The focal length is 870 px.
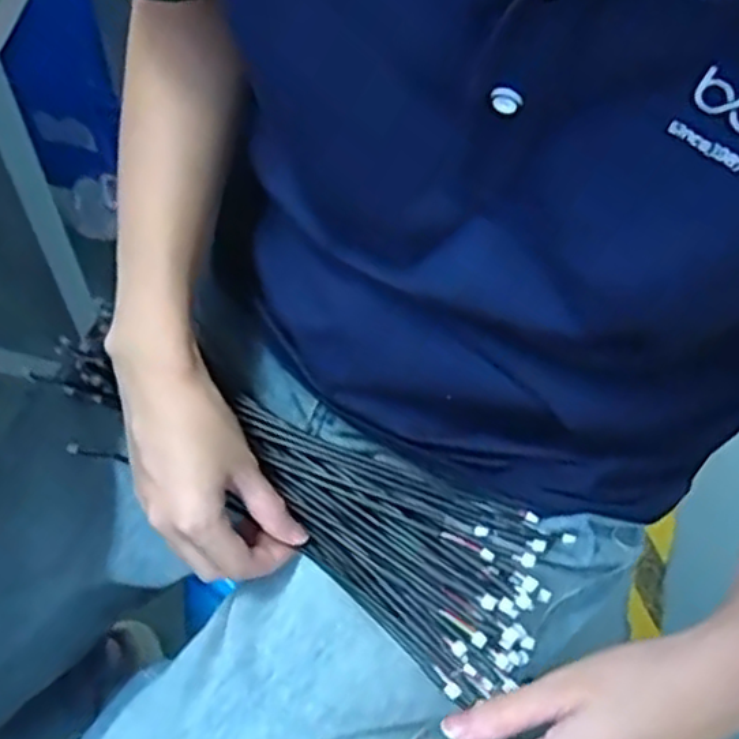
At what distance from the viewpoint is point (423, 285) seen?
41.1cm

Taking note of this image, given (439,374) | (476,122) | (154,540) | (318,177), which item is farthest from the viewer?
(154,540)

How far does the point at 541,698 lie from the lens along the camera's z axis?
353mm

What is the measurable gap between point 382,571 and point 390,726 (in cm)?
7.7

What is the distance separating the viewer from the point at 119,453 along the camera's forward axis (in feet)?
1.624

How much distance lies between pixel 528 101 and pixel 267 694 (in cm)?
28.5

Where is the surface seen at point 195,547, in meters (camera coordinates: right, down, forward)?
(-0.084, 0.086, 0.408)

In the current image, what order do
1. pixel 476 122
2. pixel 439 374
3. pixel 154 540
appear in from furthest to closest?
pixel 154 540, pixel 439 374, pixel 476 122

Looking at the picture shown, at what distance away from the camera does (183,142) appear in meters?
0.429

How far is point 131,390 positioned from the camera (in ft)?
1.365

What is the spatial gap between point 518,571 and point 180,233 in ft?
0.768

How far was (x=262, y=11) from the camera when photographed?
1.070 ft

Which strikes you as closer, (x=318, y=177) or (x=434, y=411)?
(x=318, y=177)

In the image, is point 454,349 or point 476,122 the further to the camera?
point 454,349

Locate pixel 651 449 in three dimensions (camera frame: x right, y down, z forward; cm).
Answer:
(13.9, 4.2, 45.0)

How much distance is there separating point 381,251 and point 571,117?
110mm

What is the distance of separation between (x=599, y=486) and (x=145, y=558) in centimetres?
26.5

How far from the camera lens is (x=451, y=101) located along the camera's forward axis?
1.082 feet

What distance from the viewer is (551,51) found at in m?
0.301

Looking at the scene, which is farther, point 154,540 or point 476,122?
point 154,540

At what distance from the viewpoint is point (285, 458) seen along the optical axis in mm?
460

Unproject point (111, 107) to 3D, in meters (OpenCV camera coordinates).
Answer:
(-0.288, -0.286, 0.988)

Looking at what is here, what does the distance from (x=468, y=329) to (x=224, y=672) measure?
208mm
